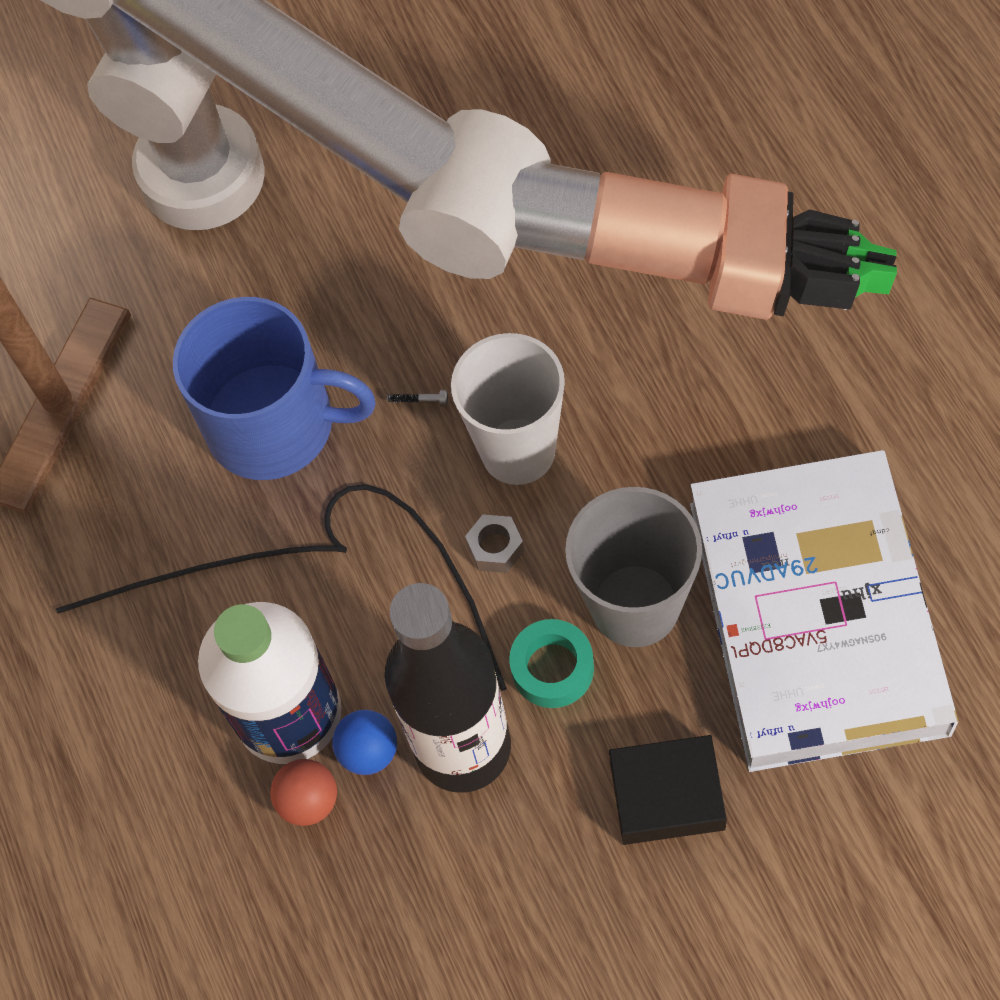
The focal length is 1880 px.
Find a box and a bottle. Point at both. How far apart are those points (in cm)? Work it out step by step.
Box: at (667, 789), depth ≈ 110.9 cm
Bottle: at (270, 681), depth ≈ 106.1 cm
Gap in the image plane ≈ 23.8 cm
Depth gap = 110.9 − 106.1 = 4.8 cm
Distance = √(gap in the image plane² + depth gap²) = √(23.8² + 4.8²) = 24.3 cm
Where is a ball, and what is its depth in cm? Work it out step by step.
Position in the image: (303, 792)
Edge pixels: (280, 816), (326, 769)
Apparent size = √((326 − 280)² + (816 − 769)²) = 66 px
Physical size ≈ 3.9 cm
Distance = focal length × physical size ÷ apparent size = 1880 × 3.9 ÷ 66 = 111.1 cm
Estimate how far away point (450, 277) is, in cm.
129.7
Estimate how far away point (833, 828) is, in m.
1.119
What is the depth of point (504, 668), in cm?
117.6
